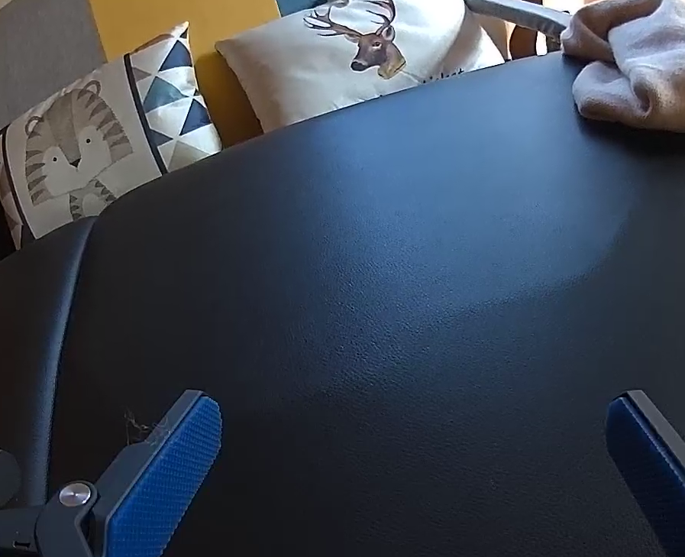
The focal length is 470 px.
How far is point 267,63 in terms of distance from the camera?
0.782 meters

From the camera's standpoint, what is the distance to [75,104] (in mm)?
760

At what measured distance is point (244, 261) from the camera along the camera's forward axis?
337mm

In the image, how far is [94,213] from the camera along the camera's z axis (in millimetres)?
809

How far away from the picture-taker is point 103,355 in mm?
306

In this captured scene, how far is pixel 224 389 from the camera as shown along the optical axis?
0.258 metres

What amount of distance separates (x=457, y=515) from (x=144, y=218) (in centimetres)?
38.8

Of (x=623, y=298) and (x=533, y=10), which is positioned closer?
(x=623, y=298)

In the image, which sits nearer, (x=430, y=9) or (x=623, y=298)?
(x=623, y=298)

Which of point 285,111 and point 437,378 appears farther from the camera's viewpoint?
point 285,111

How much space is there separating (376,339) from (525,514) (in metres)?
0.123

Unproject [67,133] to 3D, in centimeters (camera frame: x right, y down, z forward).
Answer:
(-54.0, -26.7, 76.5)

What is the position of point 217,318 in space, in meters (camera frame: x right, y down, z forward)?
(-0.083, 0.027, 0.302)

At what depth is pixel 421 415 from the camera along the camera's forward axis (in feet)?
0.704

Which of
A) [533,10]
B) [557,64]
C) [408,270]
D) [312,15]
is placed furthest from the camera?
[312,15]

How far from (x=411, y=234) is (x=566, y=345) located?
0.432 ft

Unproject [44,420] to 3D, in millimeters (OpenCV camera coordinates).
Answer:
(-215, 101, 276)

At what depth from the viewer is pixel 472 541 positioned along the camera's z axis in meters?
0.165

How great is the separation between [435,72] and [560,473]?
0.791 meters

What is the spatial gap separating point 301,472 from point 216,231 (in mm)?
229

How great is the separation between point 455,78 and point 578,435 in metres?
0.430

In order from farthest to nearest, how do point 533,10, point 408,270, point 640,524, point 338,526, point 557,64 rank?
point 533,10, point 557,64, point 408,270, point 338,526, point 640,524

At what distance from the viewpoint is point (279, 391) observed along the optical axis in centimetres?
24.7
